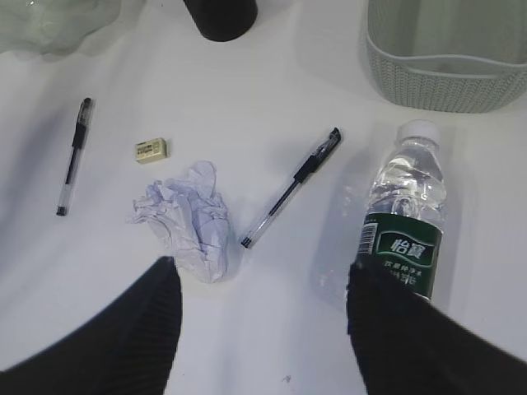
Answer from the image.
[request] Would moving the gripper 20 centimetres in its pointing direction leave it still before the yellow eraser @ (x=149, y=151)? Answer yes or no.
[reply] Yes
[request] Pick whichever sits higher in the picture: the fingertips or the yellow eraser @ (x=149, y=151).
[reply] The yellow eraser @ (x=149, y=151)
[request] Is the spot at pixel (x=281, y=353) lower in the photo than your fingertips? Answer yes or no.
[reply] Yes
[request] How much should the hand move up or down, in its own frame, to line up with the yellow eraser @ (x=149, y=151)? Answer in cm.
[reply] Down: 8.2 centimetres
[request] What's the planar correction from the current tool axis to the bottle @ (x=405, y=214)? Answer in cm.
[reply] Right: 11.4 centimetres, down: 7.8 centimetres
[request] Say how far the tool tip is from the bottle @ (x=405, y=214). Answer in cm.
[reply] ~21.9 centimetres
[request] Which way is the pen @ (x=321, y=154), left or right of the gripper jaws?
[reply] Right
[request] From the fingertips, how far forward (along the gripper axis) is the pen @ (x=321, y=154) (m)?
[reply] ~0.275 metres
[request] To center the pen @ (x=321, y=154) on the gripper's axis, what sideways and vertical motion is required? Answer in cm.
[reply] Right: 6.5 centimetres, down: 6.7 centimetres
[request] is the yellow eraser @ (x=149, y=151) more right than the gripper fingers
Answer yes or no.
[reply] No
